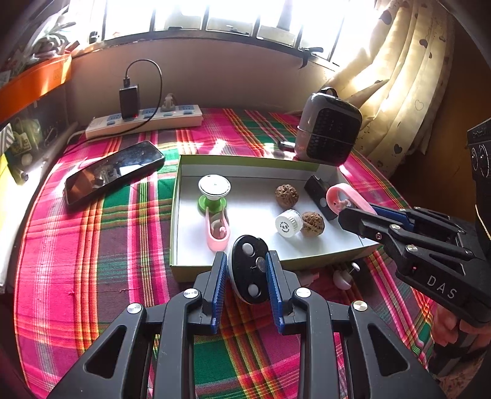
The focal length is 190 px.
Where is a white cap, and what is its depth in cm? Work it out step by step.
Position in the image: (288, 223)
Endpoints: (283, 212), (295, 235)
Size in the image = sqrt((295 - 283)^2 + (235 - 212)^2) = 26 px
True size ≈ 2.8 cm
Depth = focal length * true size / size in the image = 190 * 2.8 / 26 = 20.5 cm
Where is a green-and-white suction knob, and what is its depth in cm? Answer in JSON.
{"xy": [214, 193], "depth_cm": 18.8}
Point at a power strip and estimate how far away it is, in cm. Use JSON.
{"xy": [174, 122], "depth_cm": 33.0}
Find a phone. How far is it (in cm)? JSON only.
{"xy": [113, 172], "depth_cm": 21.3}
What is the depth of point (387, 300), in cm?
17.2
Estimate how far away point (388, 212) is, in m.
0.121
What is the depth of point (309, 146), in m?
0.301
